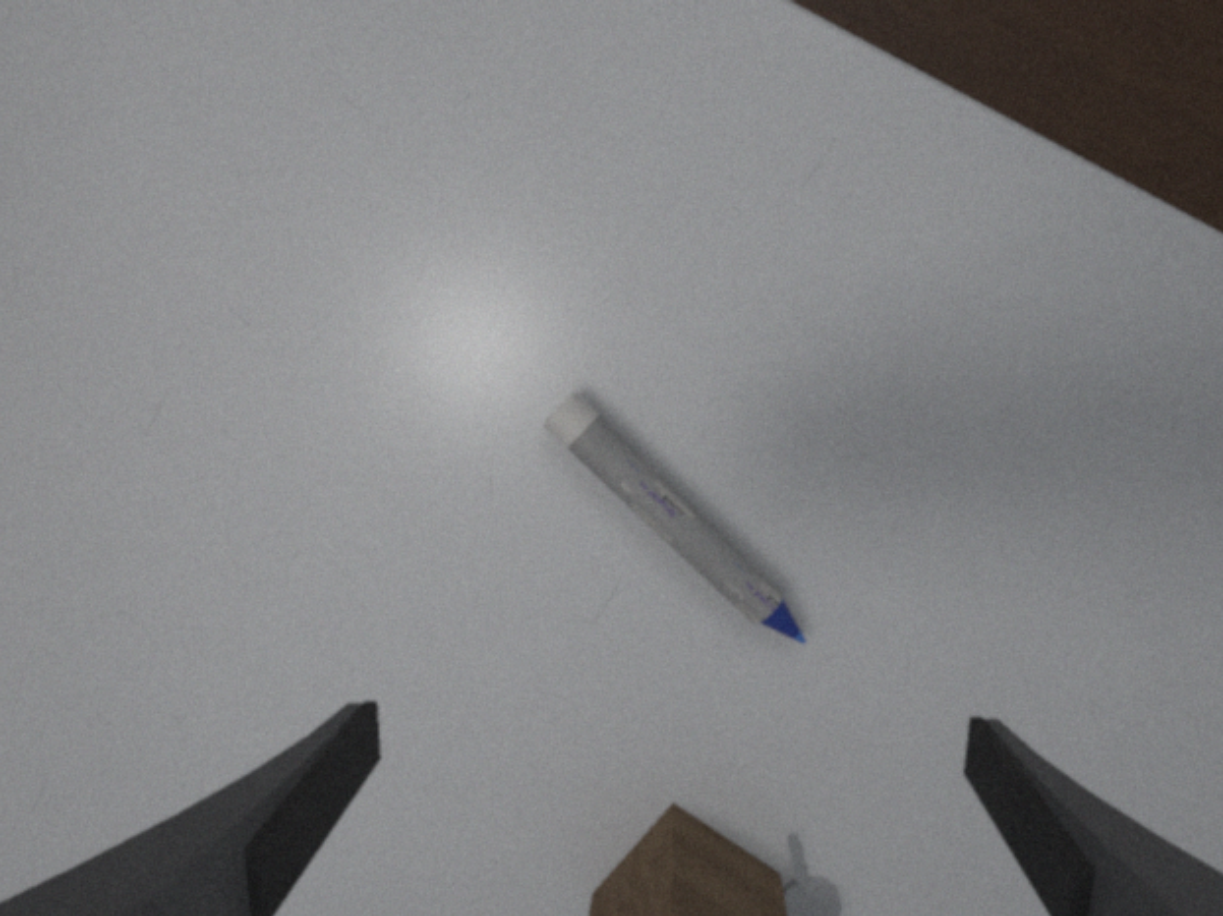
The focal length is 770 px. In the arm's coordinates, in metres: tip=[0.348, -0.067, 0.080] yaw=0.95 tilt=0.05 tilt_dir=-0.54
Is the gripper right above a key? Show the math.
Key: pixel (809, 895)
Where the gripper would land: (678, 467)
Error right in the picture ≈ 0.061 m
Error up in the picture ≈ -0.186 m
Picture right, in the arm's axes = (cos(yaw), sin(yaw)) = (cos(0.95), sin(0.95)) = (0.582, 0.813)
Picture up, in the arm's axes = (-sin(yaw), cos(yaw)) = (-0.813, 0.582)
Move = error right × picture right + error up × picture up = 0.061 × (0.582, 0.813) + (-0.186) × (-0.813, 0.582) = (0.187, -0.059) m
Target = tip + move = (0.348, -0.067) + (0.187, -0.059) = (0.535, -0.126) m
Length of the move = √(0.187² + (-0.059)²) = 0.196 m
Lined up (within 0.02 m)? 0.196 ≥ 0.02, so no
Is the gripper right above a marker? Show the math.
Marker: pixel (671, 515)
Where the gripper would land: (678, 467)
Error right in the picture ≈ -0.002 m
Error up in the picture ≈ -0.013 m
Picture right, in the arm's axes = (cos(yaw), sin(yaw)) = (cos(0.95), sin(0.95)) = (0.582, 0.813)
Picture up, in the arm's axes = (-sin(yaw), cos(yaw)) = (-0.813, 0.582)
Move = error right × picture right + error up × picture up = -0.002 × (0.582, 0.813) + (-0.013) × (-0.813, 0.582) = (0.009, -0.009) m
Target = tip + move = (0.348, -0.067) + (0.009, -0.009) = (0.357, -0.076) m
Length of the move = √(0.009² + (-0.009)²) = 0.013 m
Lined up (within 0.02 m)? 0.013 < 0.02, so yes
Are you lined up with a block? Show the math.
Block: pixel (689, 891)
Where the gripper would land: (678, 467)
Error right in the picture ≈ 0.008 m
Error up in the picture ≈ -0.149 m
Picture right, in the arm's axes = (cos(yaw), sin(yaw)) = (cos(0.95), sin(0.95)) = (0.582, 0.813)
Picture up, in the arm's axes = (-sin(yaw), cos(yaw)) = (-0.813, 0.582)
Move = error right × picture right + error up × picture up = 0.008 × (0.582, 0.813) + (-0.149) × (-0.813, 0.582) = (0.126, -0.080) m
Target = tip + move = (0.348, -0.067) + (0.126, -0.080) = (0.474, -0.147) m
Length of the move = √(0.126² + (-0.080)²) = 0.149 m
Lined up (within 0.02 m)? 0.149 ≥ 0.02, so no
